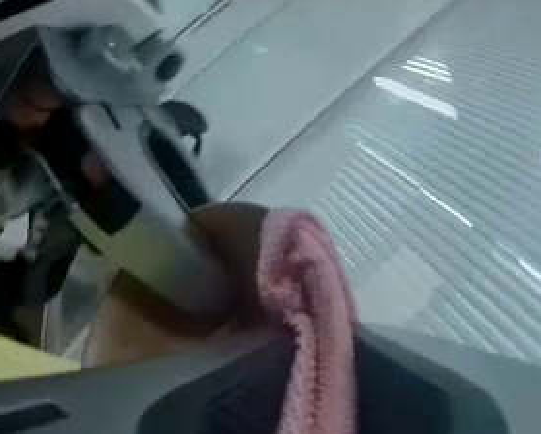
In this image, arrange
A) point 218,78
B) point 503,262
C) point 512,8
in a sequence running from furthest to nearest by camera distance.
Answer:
1. point 218,78
2. point 512,8
3. point 503,262

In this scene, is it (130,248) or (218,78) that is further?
(218,78)

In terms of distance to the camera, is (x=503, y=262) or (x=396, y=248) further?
(x=396, y=248)

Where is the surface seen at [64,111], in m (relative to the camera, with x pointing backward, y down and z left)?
(-0.098, -0.037, 0.079)

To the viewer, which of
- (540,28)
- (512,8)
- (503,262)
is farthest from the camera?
(512,8)

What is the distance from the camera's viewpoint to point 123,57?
0.117 meters

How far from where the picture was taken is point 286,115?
813 mm

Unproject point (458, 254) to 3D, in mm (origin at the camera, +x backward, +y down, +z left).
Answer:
(-390, 65, -282)

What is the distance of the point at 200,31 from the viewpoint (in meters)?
2.265

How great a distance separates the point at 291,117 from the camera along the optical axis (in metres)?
0.792

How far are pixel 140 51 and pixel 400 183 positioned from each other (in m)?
0.486

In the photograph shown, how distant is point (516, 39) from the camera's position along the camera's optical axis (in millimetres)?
458

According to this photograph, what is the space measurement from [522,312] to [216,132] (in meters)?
0.990

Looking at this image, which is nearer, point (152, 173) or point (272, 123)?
point (152, 173)

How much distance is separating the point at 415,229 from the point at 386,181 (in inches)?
4.75

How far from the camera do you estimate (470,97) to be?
1.583 feet

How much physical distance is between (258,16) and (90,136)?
1891mm

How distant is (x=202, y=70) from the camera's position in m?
1.523

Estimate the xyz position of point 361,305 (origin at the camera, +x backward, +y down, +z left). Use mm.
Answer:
(-456, 146, -143)

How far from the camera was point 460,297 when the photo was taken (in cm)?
36.4

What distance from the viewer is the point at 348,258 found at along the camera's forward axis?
510 mm

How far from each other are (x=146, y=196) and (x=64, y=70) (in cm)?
5.7

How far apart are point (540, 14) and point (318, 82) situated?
659mm
